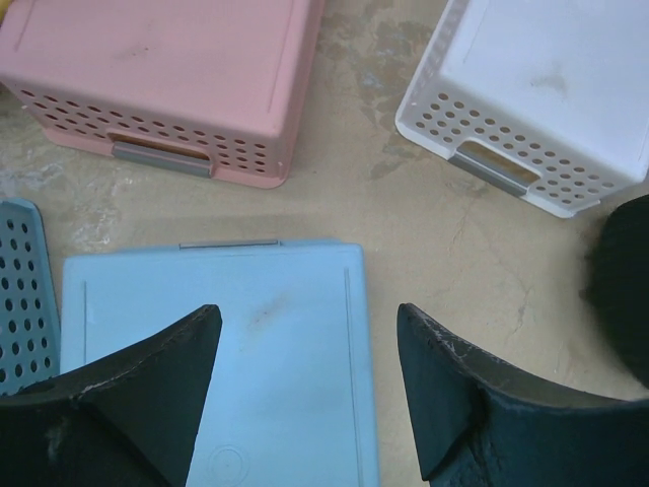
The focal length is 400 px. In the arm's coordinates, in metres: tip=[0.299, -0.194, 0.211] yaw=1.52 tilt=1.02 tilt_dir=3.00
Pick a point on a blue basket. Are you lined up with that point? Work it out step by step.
Blue basket: pixel (30, 332)
Spot straight below the gripper: (289, 315)
Gap right in the picture ≈ -0.180 m
Gap up in the picture ≈ -0.012 m
Picture right, in the arm's axes = (cos(yaw), sin(yaw)) = (cos(1.52), sin(1.52)) = (0.051, 0.999)
Picture up, in the arm's axes = (-sin(yaw), cos(yaw)) = (-0.999, 0.051)
Move = gap right · picture right + gap up · picture up = -0.180 · (0.051, 0.999) + (-0.012) · (-0.999, 0.051) = (0.003, -0.180) m
New position = tip + move = (0.299, -0.194) + (0.003, -0.180) = (0.302, -0.374) m
Distance to move = √(0.003² + (-0.180)²) = 0.180 m
Lined up (within 0.02 m)? 0.180 ≥ 0.02, so no
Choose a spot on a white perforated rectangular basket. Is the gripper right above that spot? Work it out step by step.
White perforated rectangular basket: pixel (534, 83)
Spot straight below the gripper: (289, 315)
Gap right in the picture ≈ 0.190 m
Gap up in the picture ≈ 0.180 m
Picture right, in the arm's axes = (cos(yaw), sin(yaw)) = (cos(1.52), sin(1.52)) = (0.051, 0.999)
Picture up, in the arm's axes = (-sin(yaw), cos(yaw)) = (-0.999, 0.051)
Move = gap right · picture right + gap up · picture up = 0.190 · (0.051, 0.999) + 0.180 · (-0.999, 0.051) = (-0.170, 0.199) m
New position = tip + move = (0.299, -0.194) + (-0.170, 0.199) = (0.129, 0.005) m
Distance to move = √((-0.170)² + 0.199²) = 0.262 m
Lined up (within 0.02 m)? 0.262 ≥ 0.02, so no
